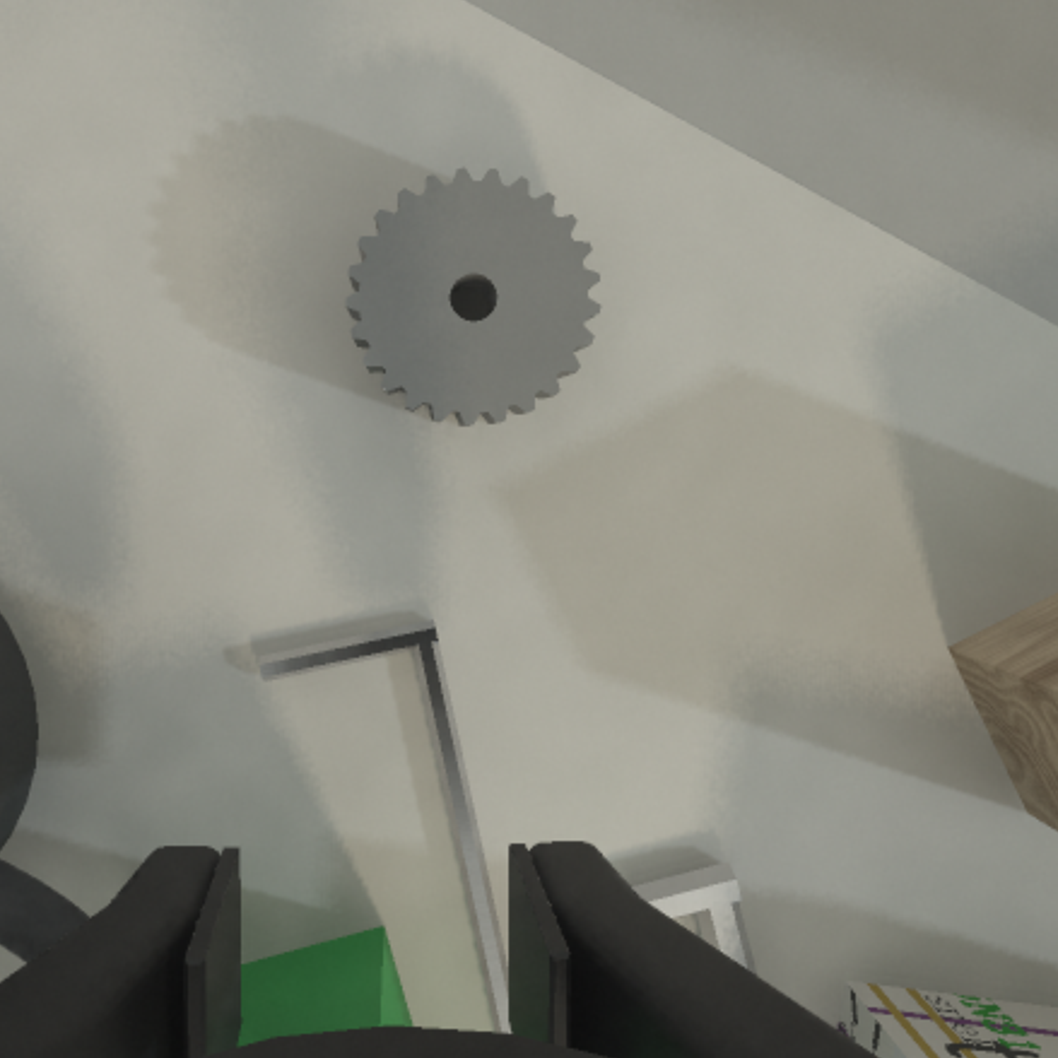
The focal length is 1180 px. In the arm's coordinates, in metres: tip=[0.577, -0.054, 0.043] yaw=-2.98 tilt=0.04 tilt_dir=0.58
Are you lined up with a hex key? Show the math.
Hex key: at (449, 772)
Spot straight below the gripper: (381, 822)
Error right in the picture ≈ 0.011 m
Error up in the picture ≈ 0.009 m
Picture right, in the arm's axes = (cos(yaw), sin(yaw)) = (cos(-2.98), sin(-2.98)) = (-0.987, -0.161)
Picture up, in the arm's axes = (-sin(yaw), cos(yaw)) = (0.161, -0.987)
Move = error right × picture right + error up × picture up = 0.011 × (-0.987, -0.161) + 0.009 × (0.161, -0.987) = (-0.009, -0.011) m
Goal = tip + move = (0.577, -0.054) + (-0.009, -0.011) = (0.568, -0.065) m
Length of the move = √((-0.009)² + (-0.011)²) = 0.014 m
Lined up (within 0.02 m)? 0.014 < 0.02, so yes
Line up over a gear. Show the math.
Gear: at (492, 263)
Spot straight below the gripper: (381, 822)
Error right in the picture ≈ 0.016 m
Error up in the picture ≈ 0.086 m
Picture right, in the arm's axes = (cos(yaw), sin(yaw)) = (cos(-2.98), sin(-2.98)) = (-0.987, -0.161)
Picture up, in the arm's axes = (-sin(yaw), cos(yaw)) = (0.161, -0.987)
Move = error right × picture right + error up × picture up = 0.016 × (-0.987, -0.161) + 0.086 × (0.161, -0.987) = (-0.002, -0.087) m
Goal = tip + move = (0.577, -0.054) + (-0.002, -0.087) = (0.575, -0.141) m
Length of the move = √((-0.002)² + (-0.087)²) = 0.087 m
Lined up before the move (within 0.02 m)? 0.087 ≥ 0.02, so no
